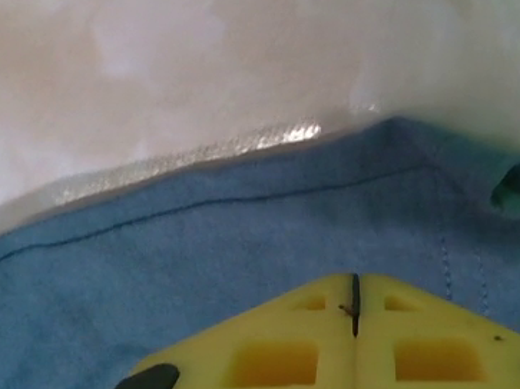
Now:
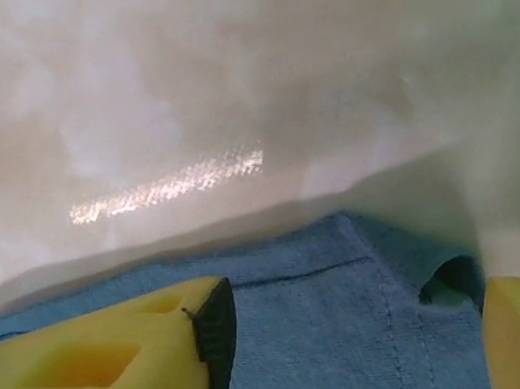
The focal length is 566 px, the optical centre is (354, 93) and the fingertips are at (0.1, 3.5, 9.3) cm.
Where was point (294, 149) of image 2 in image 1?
[344, 46]
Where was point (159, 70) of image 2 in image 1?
out of view
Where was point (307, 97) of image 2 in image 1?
out of view
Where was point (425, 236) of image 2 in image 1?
[484, 141]
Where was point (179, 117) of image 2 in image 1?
[222, 14]
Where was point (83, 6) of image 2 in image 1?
out of view
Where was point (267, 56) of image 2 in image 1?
out of view
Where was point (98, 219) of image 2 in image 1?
[128, 125]
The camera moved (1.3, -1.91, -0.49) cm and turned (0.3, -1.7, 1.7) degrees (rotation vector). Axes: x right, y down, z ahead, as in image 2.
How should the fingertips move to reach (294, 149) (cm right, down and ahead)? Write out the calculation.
In image 1: (344, 46)
Lens distortion: small
With the camera's turn undone = (344, 46) rotated by (-0.3, 1.7, -1.7) degrees = (359, 49)
Disparity in y = 49 - 149 = -100 px
Pixels from centre = 49 - 93 = -44 px
Depth = (focal length * move down - pixels from centre * move ahead) / disparity = (566 * (-1.91) - (-44) * (-0.49)) / (-100) = (-1081.06 - 21.56) / (-100) = -1102.62 / (-100) = 11.0 cm
Right of the camera = (x - centre x) * depth / focal length = (294 - 354) * 11.0 / 566 = -1.2 cm
Down from the camera = (y - centre y) * depth / focal length = (149 - 93) * 11.0 / 566 = 1.1 cm
From the fingertips = (right, down, depth) - fingertips = (-1.2, 1.1, 11.0) - (0.1, 3.5, 9.3) = (-1.3, -2.4, 1.7) cm
Between the fingers? no
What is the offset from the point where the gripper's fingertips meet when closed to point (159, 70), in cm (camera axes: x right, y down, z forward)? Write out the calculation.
In image 1: out of view, so can't triangulate
Depth: about 11.4 cm
Right of the camera = (x - centre x) * depth / focal length = (159 - 354) * 11.4 / 566 = -3.9 cm
Down from the camera = (y - centre y) * depth / focal length = (70 - 93) * 11.4 / 566 = -0.5 cm
From the fingertips = (right, down, depth) - fingertips = (-3.9, -0.5, 11.4) - (0.1, 3.5, 9.3) = (-4.0, -4.0, 2.1) cm
Between the fingers? no
